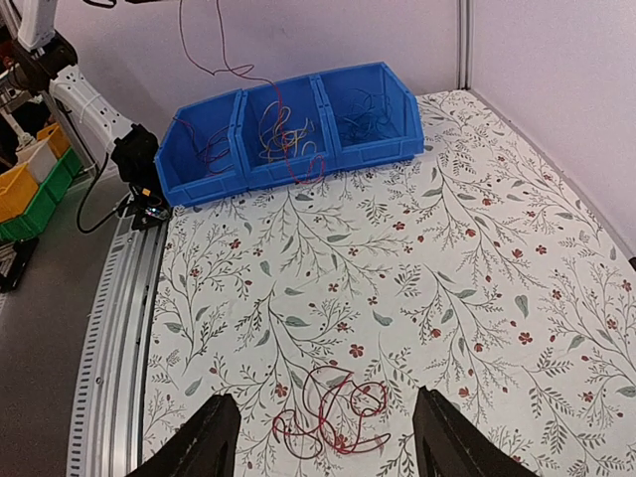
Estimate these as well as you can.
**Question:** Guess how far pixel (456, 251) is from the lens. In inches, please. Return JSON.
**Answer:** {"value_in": 17.0}

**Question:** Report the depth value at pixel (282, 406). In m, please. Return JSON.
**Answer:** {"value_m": 0.336}

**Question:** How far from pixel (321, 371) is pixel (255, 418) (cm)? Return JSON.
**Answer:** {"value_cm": 9.1}

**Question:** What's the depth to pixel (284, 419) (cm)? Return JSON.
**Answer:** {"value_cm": 32.6}

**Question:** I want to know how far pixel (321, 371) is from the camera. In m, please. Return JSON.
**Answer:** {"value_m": 0.358}

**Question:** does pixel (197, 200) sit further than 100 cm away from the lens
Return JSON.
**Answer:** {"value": false}

